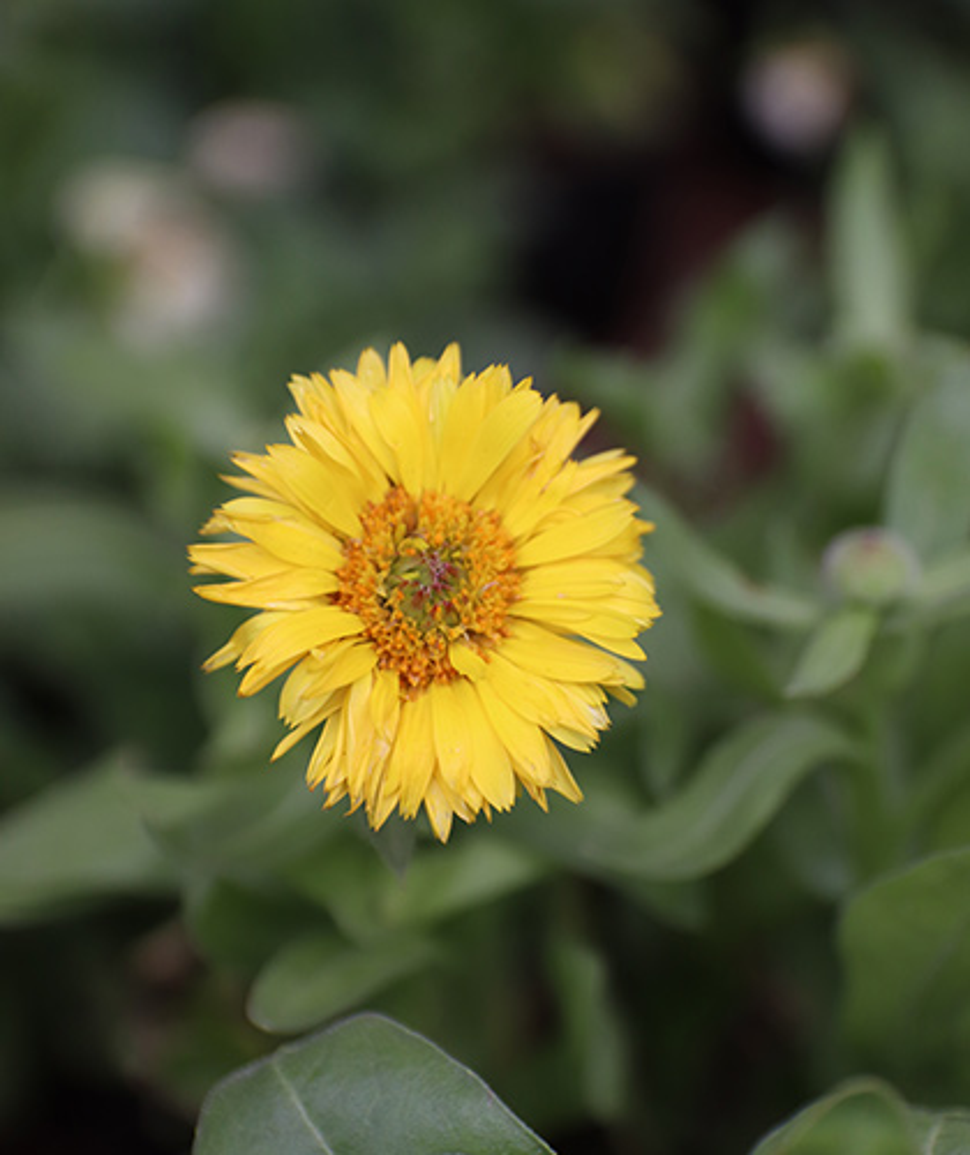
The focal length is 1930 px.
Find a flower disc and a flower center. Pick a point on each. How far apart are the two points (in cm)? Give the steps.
Flower disc: pixel (435, 587), depth ~ 21.8 cm
Flower center: pixel (428, 583), depth ~ 21.9 cm
Gap across the image ~ 0.1 cm
Depth gap = 21.9 - 21.8 = 0.1 cm
Straight-line distance = sqrt(gap across the image**2 + depth gap**2) = sqrt(0.1**2 + 0.1**2) = 0.1 cm
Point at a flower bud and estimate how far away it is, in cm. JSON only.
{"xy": [869, 567], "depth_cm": 23.7}
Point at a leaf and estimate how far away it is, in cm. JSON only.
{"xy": [694, 811], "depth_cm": 24.0}
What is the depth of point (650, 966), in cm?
29.2
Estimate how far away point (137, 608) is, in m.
0.30
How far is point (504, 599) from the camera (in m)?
0.22
